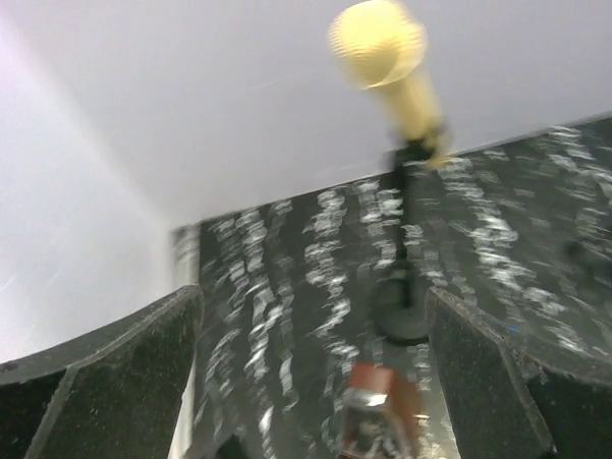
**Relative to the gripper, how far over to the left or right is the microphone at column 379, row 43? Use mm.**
38 mm right

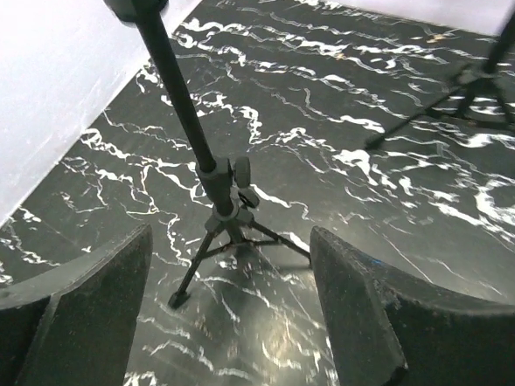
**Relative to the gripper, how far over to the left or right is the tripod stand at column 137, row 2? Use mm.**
33 mm left

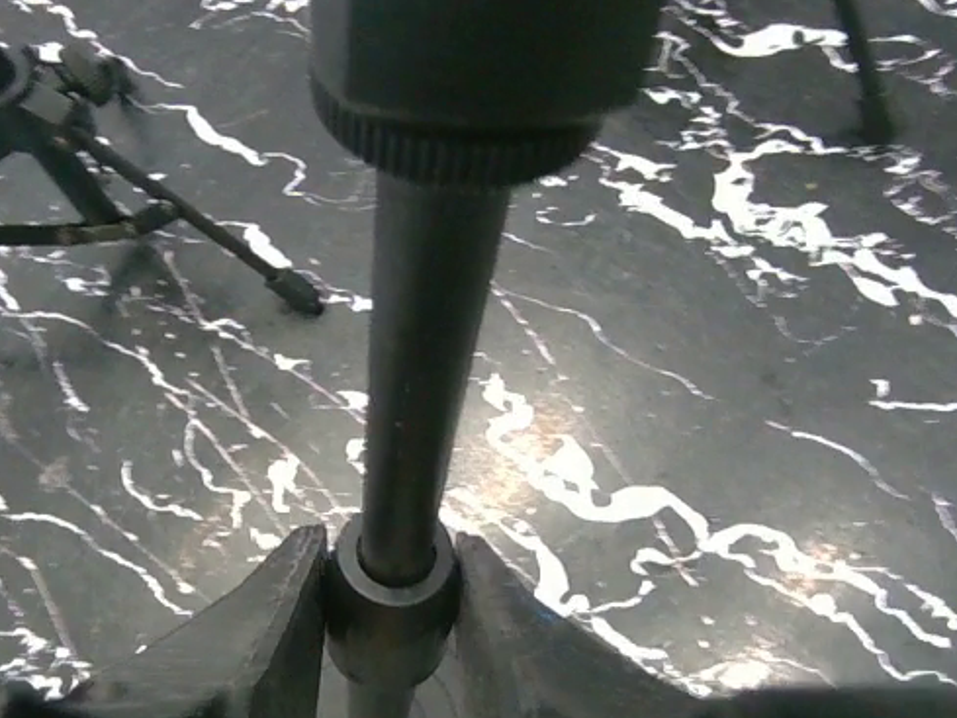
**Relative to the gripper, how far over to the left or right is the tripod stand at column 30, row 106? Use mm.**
118 mm left

